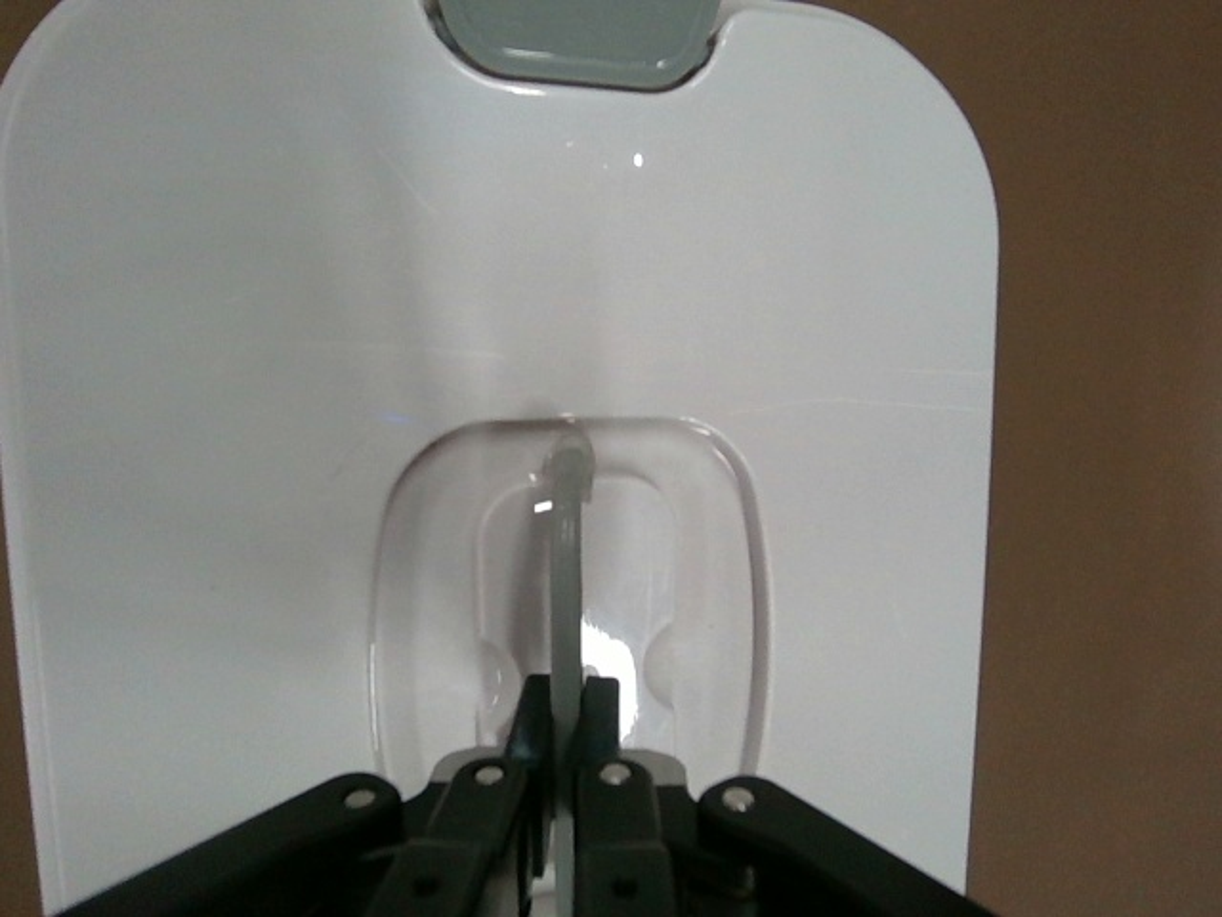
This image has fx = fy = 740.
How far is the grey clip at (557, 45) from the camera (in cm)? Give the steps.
True size ~ 6.2 cm
Endpoints: (449, 45), (711, 45)
Size in pixels = 711 - 449 = 262 px
Depth = focal length * true size / size in pixels = 740 * 6.2 / 262 = 17.5 cm
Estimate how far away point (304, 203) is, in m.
0.163
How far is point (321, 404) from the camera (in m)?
0.168
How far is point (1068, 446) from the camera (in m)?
0.420
